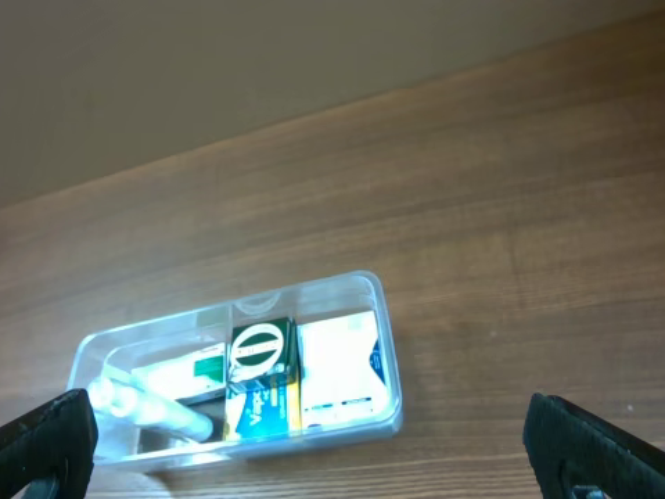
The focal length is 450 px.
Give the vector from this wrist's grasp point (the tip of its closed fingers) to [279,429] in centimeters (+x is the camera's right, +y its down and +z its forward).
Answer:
(-4.6, 12.8, 31.0)

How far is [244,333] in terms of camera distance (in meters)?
0.447

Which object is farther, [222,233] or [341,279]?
[222,233]

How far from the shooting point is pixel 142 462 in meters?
0.429

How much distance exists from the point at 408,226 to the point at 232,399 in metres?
0.274

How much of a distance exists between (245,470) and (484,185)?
1.329 ft

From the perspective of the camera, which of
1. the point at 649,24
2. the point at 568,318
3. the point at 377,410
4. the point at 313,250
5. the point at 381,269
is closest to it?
the point at 377,410

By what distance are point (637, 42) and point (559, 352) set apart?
1.449ft

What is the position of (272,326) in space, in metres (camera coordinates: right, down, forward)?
(-0.059, 0.075, 0.440)

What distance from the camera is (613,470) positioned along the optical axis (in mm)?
70

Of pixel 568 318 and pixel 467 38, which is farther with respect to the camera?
pixel 467 38

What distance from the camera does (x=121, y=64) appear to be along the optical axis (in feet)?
2.027

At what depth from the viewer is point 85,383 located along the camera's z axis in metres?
0.440

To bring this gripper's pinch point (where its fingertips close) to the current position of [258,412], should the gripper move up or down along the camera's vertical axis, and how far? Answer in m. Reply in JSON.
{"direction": "down", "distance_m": 0.118}

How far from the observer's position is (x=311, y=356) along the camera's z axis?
429 mm

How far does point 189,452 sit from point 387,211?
340 millimetres

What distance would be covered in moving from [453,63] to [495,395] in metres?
0.466

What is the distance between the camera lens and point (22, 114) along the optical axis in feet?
2.206

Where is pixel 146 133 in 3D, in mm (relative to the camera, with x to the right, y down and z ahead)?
(-300, -186, 714)

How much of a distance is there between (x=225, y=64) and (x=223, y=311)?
14.88 inches

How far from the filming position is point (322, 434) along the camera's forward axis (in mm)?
386

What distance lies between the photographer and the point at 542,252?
18.38 inches

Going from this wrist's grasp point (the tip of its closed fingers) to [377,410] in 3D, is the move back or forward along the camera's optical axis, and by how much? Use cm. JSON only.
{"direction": "forward", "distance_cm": 28.9}

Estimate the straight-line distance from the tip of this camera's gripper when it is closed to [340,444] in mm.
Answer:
350

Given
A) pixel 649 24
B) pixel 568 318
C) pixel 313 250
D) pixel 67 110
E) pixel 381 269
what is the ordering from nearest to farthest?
pixel 568 318, pixel 381 269, pixel 313 250, pixel 649 24, pixel 67 110

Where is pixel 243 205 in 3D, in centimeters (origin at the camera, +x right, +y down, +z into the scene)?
(-12.7, -6.2, 63.6)
